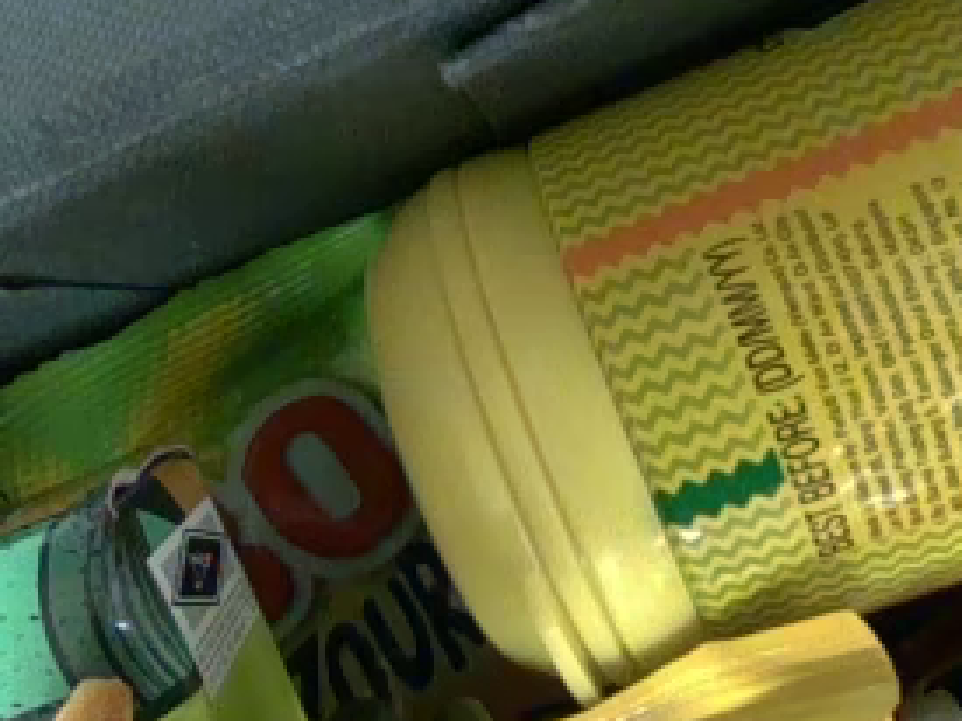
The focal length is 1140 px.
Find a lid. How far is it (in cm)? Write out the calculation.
Position in the image: (526, 481)
Edges: (423, 199), (605, 687)
Apparent size = sqrt((605 - 423)^2 + (687 - 199)^2) = 521 px
Real size ≈ 4.7 cm
Depth = focal length * real size / apparent size = 1140 * 4.7 / 521 = 10.3 cm
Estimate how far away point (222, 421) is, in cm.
13.1
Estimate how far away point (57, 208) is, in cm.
8.3
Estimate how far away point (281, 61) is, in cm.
7.5
